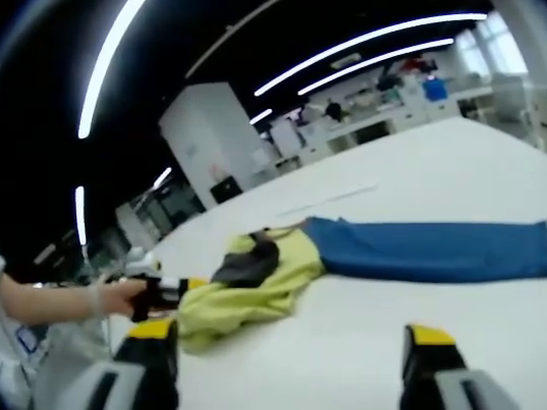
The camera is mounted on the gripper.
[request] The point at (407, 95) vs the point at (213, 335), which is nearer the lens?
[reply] The point at (213, 335)
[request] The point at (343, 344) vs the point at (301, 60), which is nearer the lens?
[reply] The point at (343, 344)
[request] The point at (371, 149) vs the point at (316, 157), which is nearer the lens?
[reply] The point at (371, 149)
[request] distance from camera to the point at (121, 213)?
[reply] 4.74 m
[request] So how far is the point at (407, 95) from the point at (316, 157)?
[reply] 1.34 m
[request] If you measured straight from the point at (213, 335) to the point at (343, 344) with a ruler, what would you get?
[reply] 0.19 m
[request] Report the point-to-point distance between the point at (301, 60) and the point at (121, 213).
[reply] 5.91 m
